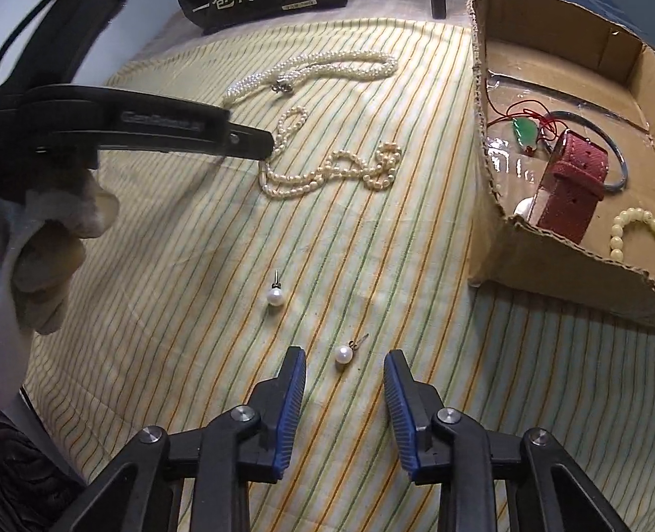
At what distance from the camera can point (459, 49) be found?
0.667 ft

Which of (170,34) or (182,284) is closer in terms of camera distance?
(182,284)

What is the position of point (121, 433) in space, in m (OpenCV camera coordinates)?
(-0.133, 0.105, 0.144)

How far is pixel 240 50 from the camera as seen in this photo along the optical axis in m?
0.273

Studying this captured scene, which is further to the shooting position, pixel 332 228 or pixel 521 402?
pixel 332 228

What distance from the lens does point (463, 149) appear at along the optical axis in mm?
161

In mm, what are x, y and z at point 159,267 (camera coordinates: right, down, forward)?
(-111, 0, 183)

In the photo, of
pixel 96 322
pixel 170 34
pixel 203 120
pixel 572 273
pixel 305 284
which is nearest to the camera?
pixel 572 273

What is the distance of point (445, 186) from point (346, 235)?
2.38 inches

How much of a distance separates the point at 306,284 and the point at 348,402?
6.0 centimetres

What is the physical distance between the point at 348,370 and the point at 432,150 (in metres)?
0.130

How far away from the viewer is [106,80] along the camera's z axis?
0.395 metres

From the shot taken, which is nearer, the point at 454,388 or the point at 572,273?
the point at 572,273

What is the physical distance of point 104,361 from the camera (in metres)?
0.168

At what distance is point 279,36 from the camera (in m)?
0.274

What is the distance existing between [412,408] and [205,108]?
0.126 m

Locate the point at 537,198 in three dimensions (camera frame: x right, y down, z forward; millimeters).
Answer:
(102, -34, 124)

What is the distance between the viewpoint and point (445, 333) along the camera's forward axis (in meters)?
0.128

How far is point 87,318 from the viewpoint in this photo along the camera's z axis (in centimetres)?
18.6

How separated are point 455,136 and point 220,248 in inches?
6.11

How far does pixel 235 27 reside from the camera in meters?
0.328

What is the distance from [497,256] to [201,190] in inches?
7.24

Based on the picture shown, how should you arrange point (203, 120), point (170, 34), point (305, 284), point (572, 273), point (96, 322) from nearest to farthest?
point (572, 273)
point (203, 120)
point (305, 284)
point (96, 322)
point (170, 34)
